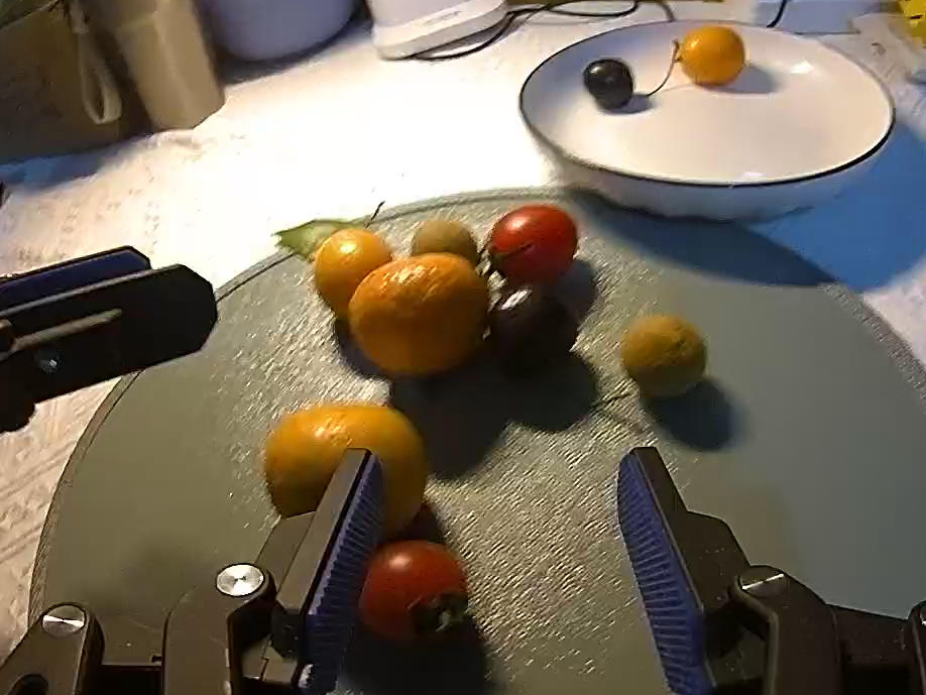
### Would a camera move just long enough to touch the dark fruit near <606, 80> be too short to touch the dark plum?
no

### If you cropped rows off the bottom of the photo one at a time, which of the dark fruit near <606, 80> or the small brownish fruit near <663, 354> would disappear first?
the small brownish fruit

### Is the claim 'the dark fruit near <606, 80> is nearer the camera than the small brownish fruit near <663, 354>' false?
yes

